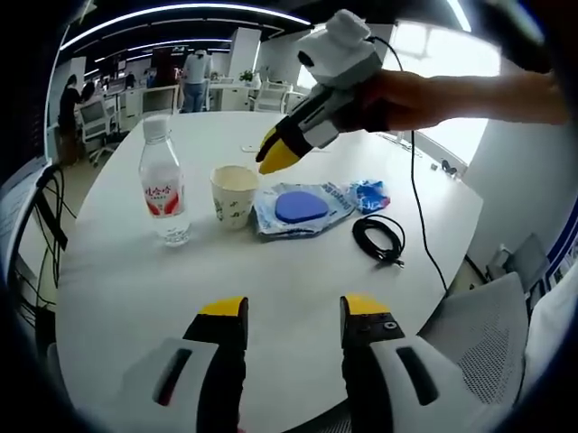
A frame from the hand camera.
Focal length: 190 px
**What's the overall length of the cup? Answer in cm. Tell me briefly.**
Along its longest axis, the cup measures 9.8 cm.

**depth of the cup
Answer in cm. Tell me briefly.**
The camera is separated from the cup by 23.4 cm.

